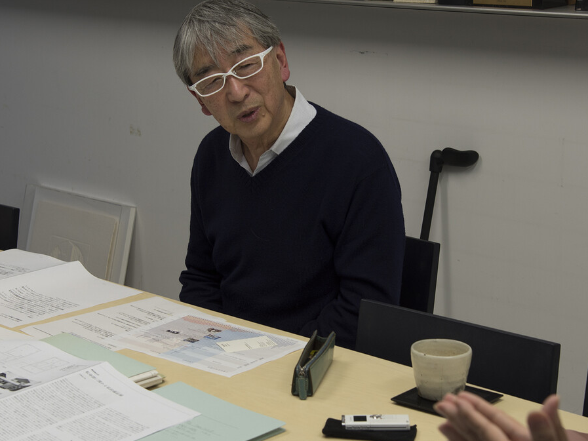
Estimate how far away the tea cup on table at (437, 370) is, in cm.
156.9
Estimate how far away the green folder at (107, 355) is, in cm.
176.8
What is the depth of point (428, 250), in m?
2.213
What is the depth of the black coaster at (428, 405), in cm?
160.2
